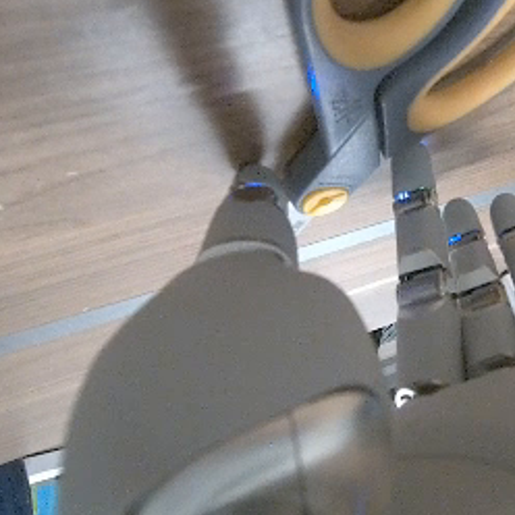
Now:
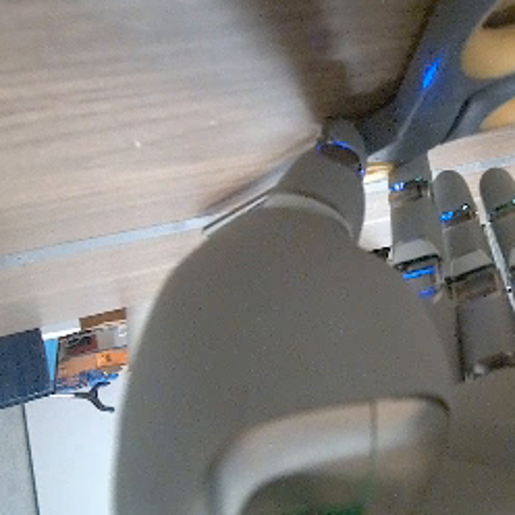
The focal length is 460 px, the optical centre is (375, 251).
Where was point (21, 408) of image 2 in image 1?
out of view
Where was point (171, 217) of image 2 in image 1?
[90, 301]
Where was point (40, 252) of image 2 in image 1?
out of view
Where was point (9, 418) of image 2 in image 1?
out of view
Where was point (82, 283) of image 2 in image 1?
[29, 397]
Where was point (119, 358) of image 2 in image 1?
hidden
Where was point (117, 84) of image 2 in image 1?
out of view
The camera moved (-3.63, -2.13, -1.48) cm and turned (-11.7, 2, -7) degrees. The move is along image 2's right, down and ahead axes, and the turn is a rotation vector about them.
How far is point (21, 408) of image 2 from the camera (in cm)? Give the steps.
Match in image 1: out of view, so can't triangulate
Depth ~ 193.8 cm
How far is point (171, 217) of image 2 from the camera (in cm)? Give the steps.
Match in image 1: (90, 301)
Lens distortion: small
With the camera's turn undone = (90, 301) rotated by (11.7, -2, 7) degrees = (67, 170)
Shift in x = 67 - 171 = -104 px
Pixels from centre = 67 - 375 = -308 px
Depth = (focal length * move right - pixels from centre * move ahead) / shift = (460 * (-3.63) - (-308) * (-1.48)) / (-104) = (-1669.8 - 455.84) / (-104) = -2125.64 / (-104) = 20.4 cm
